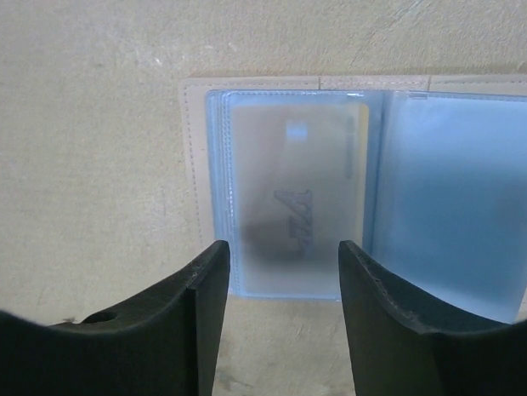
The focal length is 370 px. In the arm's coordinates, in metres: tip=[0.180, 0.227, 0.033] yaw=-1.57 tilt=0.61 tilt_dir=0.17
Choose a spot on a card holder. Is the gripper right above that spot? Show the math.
Card holder: at (383, 187)
Spot straight below the gripper: (289, 230)
Gap right in the image ≈ 0.041 m
Gap up in the image ≈ 0.022 m
Image right, in the arm's axes = (cos(yaw), sin(yaw)) = (cos(-1.57), sin(-1.57)) = (0.001, -1.000)
Image up, in the arm's axes = (-sin(yaw), cos(yaw)) = (1.000, 0.001)
Move = gap right · image right + gap up · image up = 0.041 · (0.001, -1.000) + 0.022 · (1.000, 0.001) = (0.022, -0.041) m
Goal = tip + move = (0.180, 0.227) + (0.022, -0.041) = (0.202, 0.186) m
Length of the move = √(0.022² + (-0.041)²) = 0.047 m
Lined up (within 0.02 m)? 0.047 ≥ 0.02, so no
